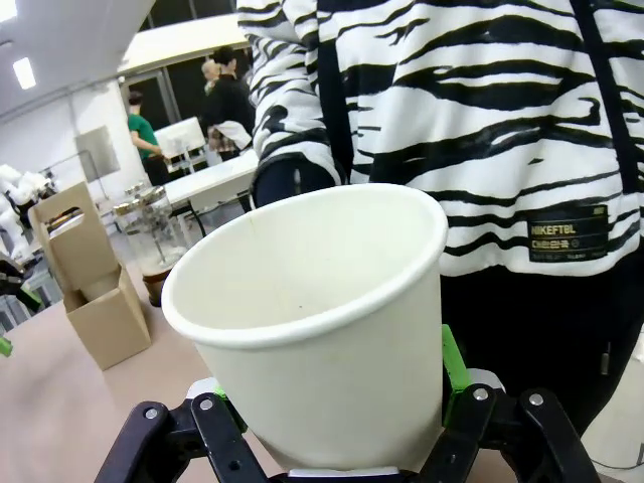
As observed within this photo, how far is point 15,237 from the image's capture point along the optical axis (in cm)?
206.4

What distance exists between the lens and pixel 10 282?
36.2 cm

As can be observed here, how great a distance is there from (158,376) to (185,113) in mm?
6503

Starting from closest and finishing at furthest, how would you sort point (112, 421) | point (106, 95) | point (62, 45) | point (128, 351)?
point (112, 421) → point (128, 351) → point (62, 45) → point (106, 95)

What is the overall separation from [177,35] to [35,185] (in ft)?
16.652

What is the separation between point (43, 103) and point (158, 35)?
2.272 m

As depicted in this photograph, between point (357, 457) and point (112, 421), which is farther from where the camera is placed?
point (112, 421)

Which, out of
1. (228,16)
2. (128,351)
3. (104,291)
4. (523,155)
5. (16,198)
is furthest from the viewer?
(228,16)

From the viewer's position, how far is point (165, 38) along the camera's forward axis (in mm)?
5208

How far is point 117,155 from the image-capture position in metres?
5.418

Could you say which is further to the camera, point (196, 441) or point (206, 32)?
point (206, 32)

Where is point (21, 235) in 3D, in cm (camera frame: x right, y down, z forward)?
(-228.3, -10.4, 211.6)

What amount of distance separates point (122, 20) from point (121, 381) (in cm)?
415.1

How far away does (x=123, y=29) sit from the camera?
127.49 inches

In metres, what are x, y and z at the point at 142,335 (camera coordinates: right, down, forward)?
(-0.232, 0.111, 0.426)

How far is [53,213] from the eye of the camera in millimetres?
389

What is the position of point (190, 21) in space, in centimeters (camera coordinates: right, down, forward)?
(-235.8, -408.5, 539.4)

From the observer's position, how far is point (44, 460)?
260mm

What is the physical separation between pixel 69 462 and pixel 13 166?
6.302m

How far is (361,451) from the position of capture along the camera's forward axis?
0.096 meters

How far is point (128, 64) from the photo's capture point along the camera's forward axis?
4.966 m

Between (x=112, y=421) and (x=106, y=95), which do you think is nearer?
(x=112, y=421)

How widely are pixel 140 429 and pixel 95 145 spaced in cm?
651.8
